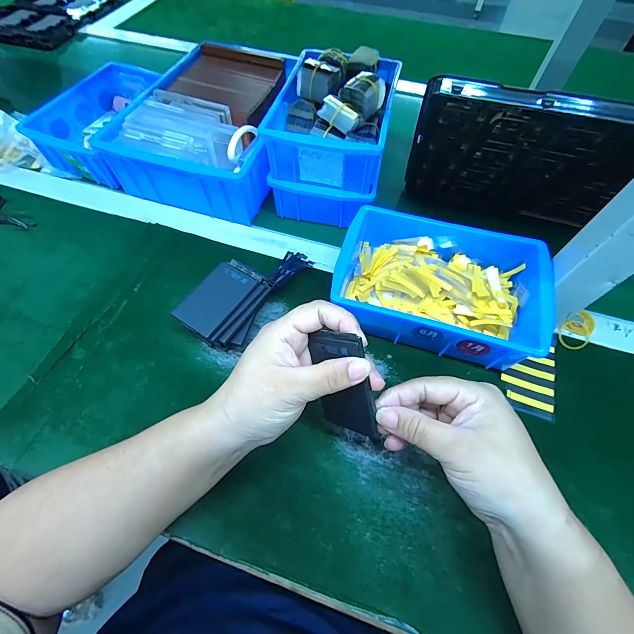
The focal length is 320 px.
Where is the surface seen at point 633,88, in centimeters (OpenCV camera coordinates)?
(47.5, -34.3, 48.5)

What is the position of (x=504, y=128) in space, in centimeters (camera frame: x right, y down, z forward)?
(15.9, -16.0, 27.4)

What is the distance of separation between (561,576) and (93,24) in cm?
119.7

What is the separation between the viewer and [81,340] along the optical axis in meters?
0.343

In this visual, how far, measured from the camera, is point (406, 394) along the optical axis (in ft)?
0.729

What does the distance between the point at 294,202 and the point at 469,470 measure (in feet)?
1.145

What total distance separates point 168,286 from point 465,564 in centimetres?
39.3

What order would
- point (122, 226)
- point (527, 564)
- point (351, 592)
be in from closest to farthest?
point (527, 564) → point (351, 592) → point (122, 226)

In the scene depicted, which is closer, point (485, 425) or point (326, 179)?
point (485, 425)

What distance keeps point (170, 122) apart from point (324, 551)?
513 millimetres

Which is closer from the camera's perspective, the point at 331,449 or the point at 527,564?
the point at 527,564

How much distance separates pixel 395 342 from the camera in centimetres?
34.5

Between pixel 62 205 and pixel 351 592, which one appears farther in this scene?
pixel 62 205

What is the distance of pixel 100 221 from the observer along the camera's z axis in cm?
43.4

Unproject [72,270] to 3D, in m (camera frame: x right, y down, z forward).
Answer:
(-0.296, -0.057, 0.391)

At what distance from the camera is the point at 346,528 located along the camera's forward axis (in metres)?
0.265

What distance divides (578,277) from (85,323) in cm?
49.4

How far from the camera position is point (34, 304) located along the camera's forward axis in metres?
0.368

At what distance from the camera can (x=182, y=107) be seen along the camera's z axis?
0.433 meters

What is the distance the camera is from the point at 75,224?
429mm

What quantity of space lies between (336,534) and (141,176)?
46.8cm

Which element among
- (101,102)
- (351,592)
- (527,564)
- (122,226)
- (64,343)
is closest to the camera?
(527,564)

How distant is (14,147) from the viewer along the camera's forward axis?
475mm
